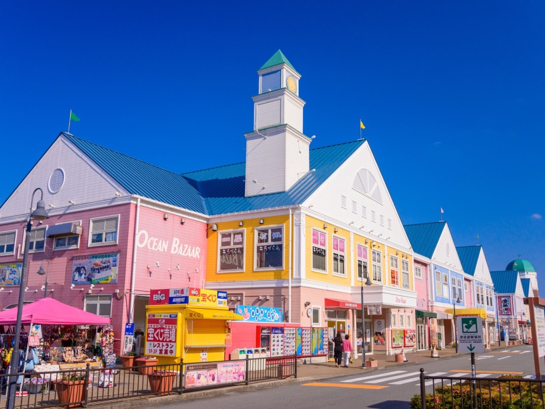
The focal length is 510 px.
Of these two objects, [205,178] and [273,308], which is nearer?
[273,308]

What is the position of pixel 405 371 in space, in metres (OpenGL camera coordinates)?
(6.14, -7.73, -23.76)

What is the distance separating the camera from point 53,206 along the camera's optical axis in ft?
98.7

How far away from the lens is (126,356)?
72.7 ft

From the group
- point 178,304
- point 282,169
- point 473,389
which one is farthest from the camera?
point 282,169

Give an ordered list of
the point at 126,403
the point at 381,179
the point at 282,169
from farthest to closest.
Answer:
1. the point at 381,179
2. the point at 282,169
3. the point at 126,403

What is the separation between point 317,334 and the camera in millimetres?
27316

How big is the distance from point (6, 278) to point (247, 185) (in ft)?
51.1

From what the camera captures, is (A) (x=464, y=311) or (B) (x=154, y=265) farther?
(A) (x=464, y=311)

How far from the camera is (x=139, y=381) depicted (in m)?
19.0

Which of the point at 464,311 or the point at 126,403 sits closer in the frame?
the point at 126,403

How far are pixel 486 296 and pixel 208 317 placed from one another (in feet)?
197

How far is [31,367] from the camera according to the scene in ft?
53.8

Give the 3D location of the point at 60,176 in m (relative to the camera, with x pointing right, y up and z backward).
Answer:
(-12.65, 1.66, -30.47)

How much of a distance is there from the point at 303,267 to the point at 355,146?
448 inches

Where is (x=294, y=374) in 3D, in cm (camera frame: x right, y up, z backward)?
(87, -653, -1976)

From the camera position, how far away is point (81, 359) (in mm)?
18606

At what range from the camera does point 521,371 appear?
23397mm

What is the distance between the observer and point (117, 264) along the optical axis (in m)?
26.2

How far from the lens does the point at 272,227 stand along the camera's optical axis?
29.1 metres

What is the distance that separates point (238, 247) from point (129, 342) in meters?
8.54

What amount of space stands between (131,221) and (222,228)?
626 cm

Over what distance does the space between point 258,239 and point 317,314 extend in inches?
211
